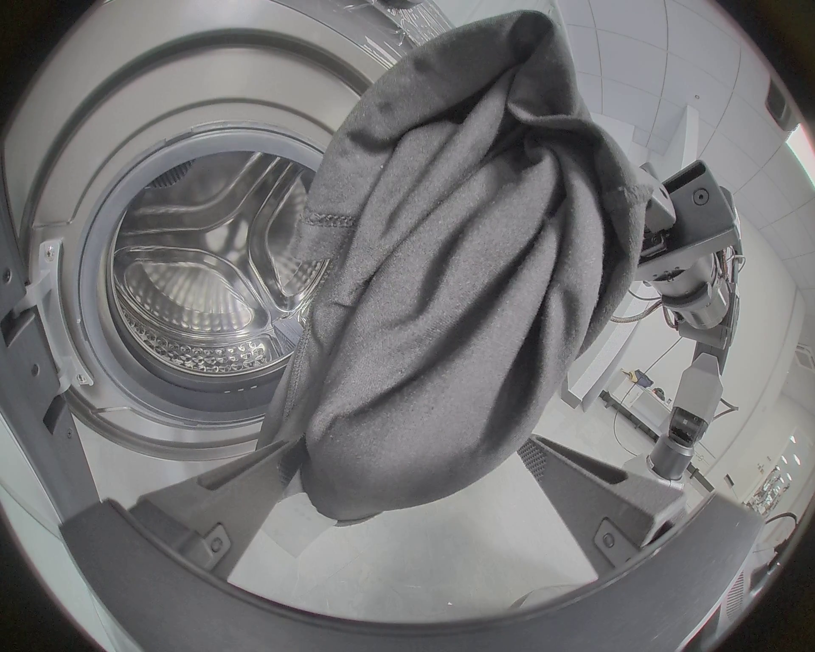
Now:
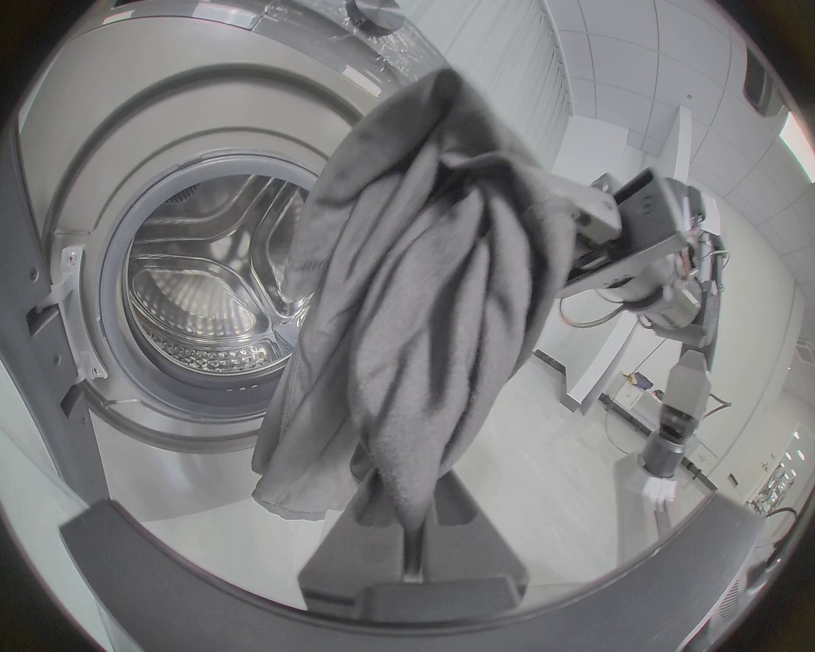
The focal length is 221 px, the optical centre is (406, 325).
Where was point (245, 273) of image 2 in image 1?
[243, 265]
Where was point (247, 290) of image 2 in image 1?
[245, 284]
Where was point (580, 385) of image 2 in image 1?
[582, 382]
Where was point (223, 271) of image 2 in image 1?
[219, 263]
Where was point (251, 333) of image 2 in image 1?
[250, 328]
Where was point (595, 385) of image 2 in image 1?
[596, 382]
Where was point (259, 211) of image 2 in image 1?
[258, 198]
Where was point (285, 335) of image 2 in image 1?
[285, 331]
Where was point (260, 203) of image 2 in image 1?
[259, 190]
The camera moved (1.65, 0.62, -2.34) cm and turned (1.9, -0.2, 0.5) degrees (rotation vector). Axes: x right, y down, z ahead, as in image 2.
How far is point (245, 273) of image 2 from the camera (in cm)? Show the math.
Same point in image 1: (243, 265)
Lens distortion: too large to triangulate
Estimated depth ≈ 41.6 cm
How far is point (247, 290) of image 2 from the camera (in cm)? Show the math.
Same point in image 1: (245, 284)
Lens distortion: too large to triangulate
Estimated depth ≈ 44.3 cm
